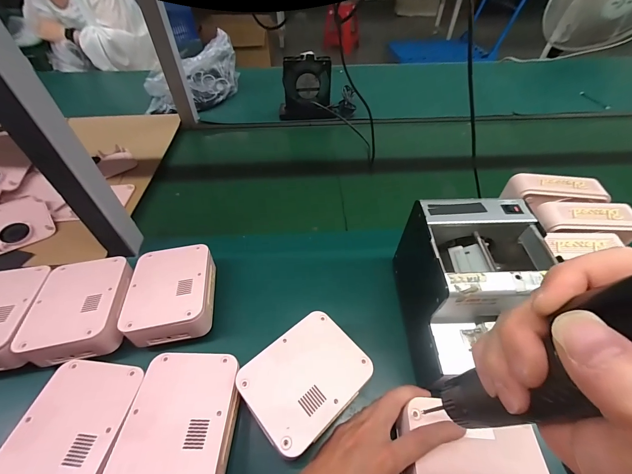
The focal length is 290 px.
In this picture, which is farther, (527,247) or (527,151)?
(527,151)

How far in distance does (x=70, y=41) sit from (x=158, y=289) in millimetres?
1165

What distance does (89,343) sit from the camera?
32.4cm

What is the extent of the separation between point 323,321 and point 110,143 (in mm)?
650

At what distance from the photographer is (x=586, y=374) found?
97mm

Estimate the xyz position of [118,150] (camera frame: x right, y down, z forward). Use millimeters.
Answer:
(-439, -193, 639)

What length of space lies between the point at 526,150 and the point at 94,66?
5.299ft

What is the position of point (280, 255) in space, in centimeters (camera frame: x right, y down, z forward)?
(-5.7, 3.0, 46.9)

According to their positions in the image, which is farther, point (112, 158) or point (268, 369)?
point (112, 158)

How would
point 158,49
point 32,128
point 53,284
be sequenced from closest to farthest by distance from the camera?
1. point 32,128
2. point 53,284
3. point 158,49

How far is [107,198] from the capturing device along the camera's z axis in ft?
1.315

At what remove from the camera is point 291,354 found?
0.322 m

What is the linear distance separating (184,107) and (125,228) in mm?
412

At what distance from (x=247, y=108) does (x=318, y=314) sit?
743mm

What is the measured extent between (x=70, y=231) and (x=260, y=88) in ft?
2.308

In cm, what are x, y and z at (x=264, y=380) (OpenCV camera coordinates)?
(-5.3, 15.0, 30.1)

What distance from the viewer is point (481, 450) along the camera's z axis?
0.258 meters

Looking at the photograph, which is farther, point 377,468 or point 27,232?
point 27,232

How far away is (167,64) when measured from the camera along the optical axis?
63.6cm

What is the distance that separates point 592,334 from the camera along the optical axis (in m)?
0.099

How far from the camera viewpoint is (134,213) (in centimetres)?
52.3

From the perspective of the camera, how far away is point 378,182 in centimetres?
60.6

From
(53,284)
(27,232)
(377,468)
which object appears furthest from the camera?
(27,232)
